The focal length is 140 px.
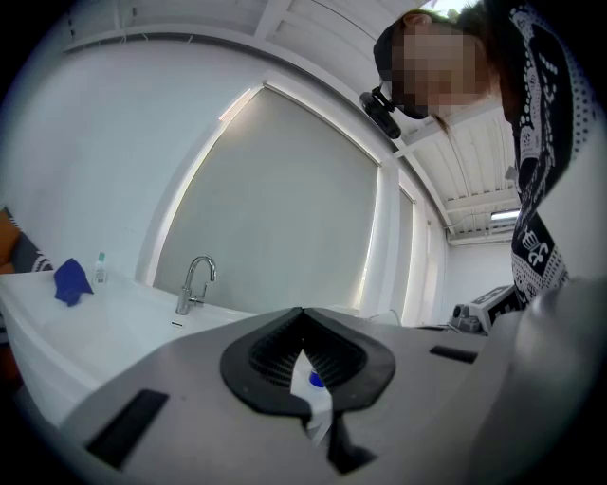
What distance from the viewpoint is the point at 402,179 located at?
5.674 feet

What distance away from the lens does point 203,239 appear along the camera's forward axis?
70.1 centimetres

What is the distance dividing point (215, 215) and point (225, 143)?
50.7 centimetres

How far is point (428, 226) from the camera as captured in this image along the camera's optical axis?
8.035 feet

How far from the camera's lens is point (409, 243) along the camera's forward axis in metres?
1.843

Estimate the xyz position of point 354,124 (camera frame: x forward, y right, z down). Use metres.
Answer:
(1.211, 0.553, -1.219)

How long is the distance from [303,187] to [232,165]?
0.518m

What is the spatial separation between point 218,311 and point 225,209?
21.56 inches

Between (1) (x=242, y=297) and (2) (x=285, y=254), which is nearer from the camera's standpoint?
(1) (x=242, y=297)

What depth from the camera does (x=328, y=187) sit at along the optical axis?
3.782ft

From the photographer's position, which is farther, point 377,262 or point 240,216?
point 377,262

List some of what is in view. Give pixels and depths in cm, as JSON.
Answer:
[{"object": "faucet", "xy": [184, 301], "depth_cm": 43.8}]

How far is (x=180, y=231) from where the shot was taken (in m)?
0.644

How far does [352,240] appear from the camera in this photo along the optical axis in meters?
1.249

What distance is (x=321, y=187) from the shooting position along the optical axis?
1.114 metres

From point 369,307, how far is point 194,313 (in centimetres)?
130.9

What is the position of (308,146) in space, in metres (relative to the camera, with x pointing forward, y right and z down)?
(1.091, 0.061, -0.803)

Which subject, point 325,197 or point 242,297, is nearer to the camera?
point 242,297
